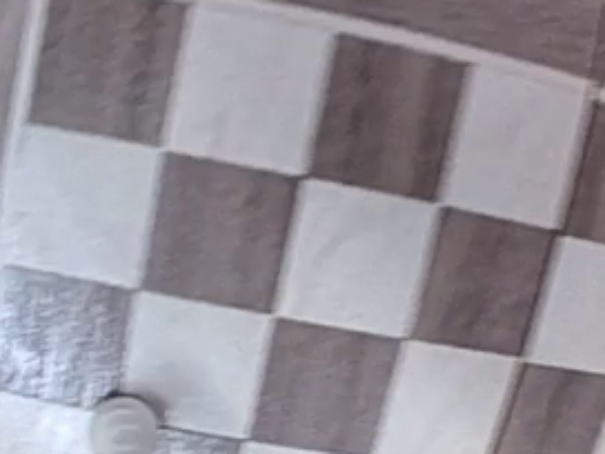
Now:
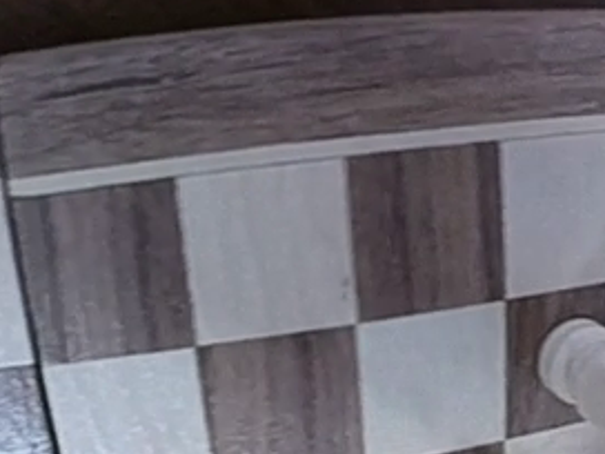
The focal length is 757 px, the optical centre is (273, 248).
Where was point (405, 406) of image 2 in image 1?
out of view
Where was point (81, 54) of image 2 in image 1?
out of view
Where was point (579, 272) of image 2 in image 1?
out of view
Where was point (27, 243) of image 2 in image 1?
[591, 138]
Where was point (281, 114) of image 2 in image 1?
out of view
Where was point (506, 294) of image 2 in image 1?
out of view
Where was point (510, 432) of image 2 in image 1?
out of view
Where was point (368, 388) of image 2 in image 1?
out of view
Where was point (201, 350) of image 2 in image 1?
out of view
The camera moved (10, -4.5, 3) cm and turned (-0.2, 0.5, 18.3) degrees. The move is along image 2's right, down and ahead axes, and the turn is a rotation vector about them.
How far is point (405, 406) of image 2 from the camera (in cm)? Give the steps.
Match in image 1: out of view, so can't triangulate
Depth: about 14.2 cm
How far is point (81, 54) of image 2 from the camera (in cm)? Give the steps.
Match in image 1: out of view, so can't triangulate
Depth: about 12.1 cm
